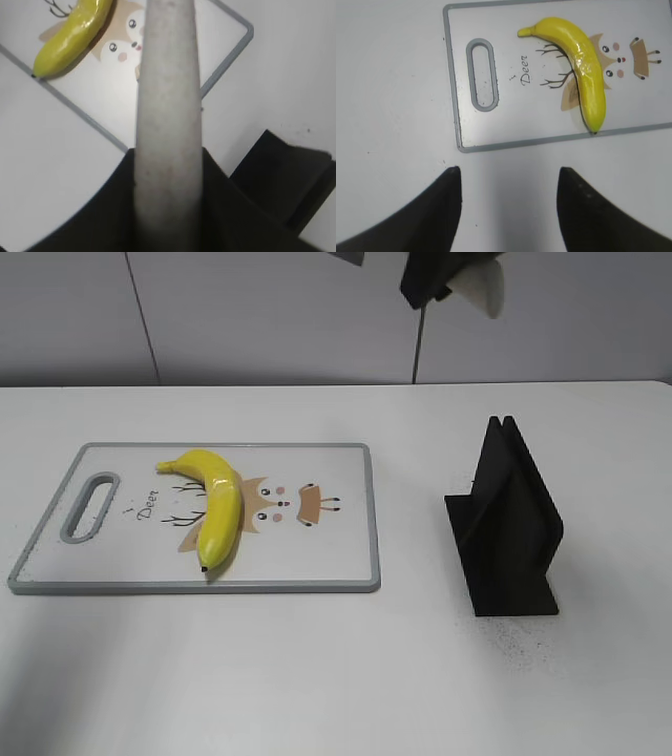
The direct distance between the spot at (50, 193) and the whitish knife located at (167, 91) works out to 14.7 in.
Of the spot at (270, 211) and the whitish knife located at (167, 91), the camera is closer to the whitish knife located at (167, 91).
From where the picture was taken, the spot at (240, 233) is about 2.7 in away.
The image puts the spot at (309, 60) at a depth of 14.9 in.
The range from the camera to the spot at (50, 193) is 16.1 in.
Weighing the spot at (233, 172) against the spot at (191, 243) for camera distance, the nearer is the spot at (191, 243).
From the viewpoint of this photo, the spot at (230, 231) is 2.8 in away.
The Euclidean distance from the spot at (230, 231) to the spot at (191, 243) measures 0.7 in.
